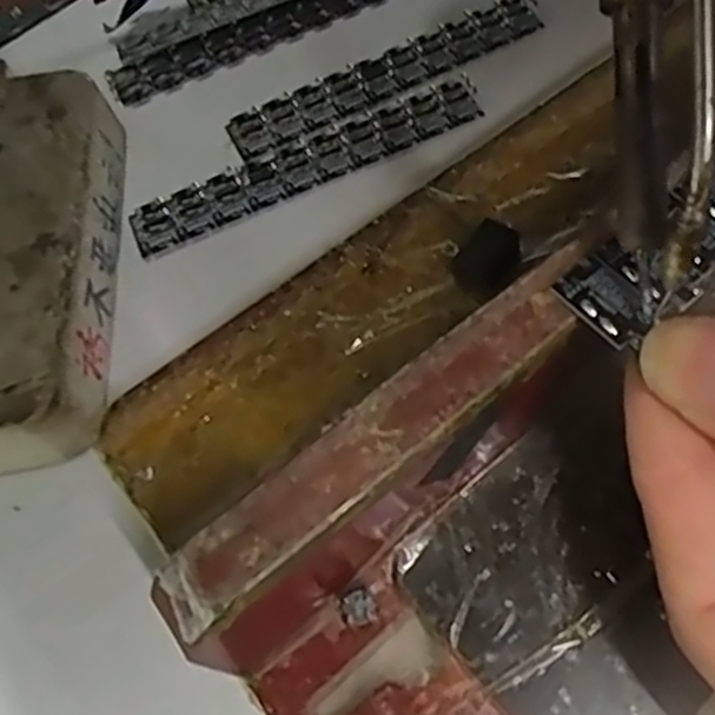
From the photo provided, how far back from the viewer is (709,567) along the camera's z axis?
0.119m

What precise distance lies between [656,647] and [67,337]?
145 mm

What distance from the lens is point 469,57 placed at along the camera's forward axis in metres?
0.242

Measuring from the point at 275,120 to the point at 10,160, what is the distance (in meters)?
0.074

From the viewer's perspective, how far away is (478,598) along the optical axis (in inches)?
6.31

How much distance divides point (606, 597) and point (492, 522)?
26mm

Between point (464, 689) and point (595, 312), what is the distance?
7.6cm

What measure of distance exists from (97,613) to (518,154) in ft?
0.495

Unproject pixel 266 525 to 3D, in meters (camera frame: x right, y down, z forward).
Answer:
(-0.014, 0.026, 0.129)

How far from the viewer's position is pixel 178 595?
0.127 metres

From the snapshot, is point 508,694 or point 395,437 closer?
point 395,437

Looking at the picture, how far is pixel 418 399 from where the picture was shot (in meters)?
0.134

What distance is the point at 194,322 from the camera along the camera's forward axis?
0.710 feet

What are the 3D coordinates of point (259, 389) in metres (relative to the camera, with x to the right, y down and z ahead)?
(-0.022, 0.007, 0.189)

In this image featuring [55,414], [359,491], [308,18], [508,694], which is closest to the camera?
[359,491]

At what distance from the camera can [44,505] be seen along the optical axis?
19.9 cm

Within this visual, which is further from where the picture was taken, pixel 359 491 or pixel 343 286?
pixel 343 286

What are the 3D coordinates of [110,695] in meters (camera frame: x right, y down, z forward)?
(-0.050, 0.068, 0.179)

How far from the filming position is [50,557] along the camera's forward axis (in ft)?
0.638

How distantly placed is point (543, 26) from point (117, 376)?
0.171 meters

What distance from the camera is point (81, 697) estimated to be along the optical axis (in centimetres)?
18.0

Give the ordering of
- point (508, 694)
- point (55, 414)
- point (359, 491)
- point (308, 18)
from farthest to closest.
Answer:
point (308, 18) > point (55, 414) > point (508, 694) > point (359, 491)
